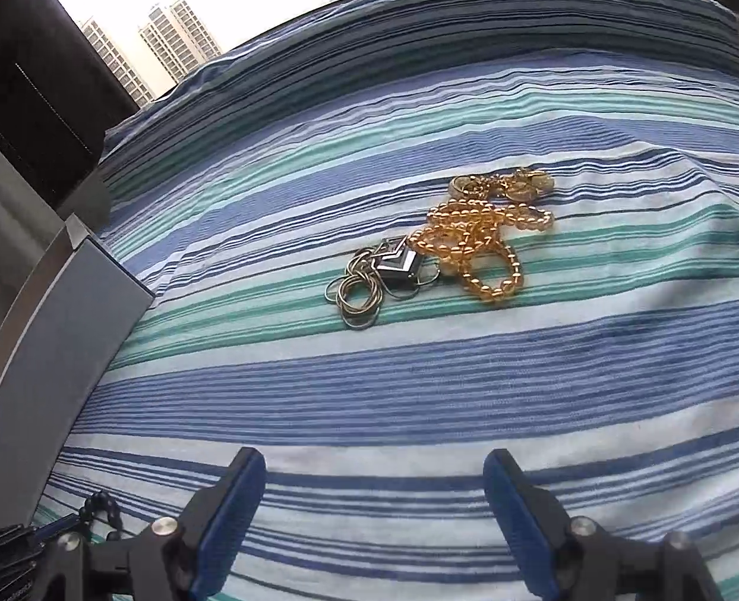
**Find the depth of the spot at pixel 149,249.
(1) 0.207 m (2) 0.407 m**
2

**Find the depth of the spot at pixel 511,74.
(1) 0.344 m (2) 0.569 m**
1

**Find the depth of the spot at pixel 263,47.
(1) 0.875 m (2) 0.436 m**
2

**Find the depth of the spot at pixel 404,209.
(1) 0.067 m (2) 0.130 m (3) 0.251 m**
3

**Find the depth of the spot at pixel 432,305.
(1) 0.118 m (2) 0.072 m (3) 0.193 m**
3

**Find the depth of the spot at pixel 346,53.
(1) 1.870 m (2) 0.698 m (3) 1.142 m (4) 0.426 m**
4

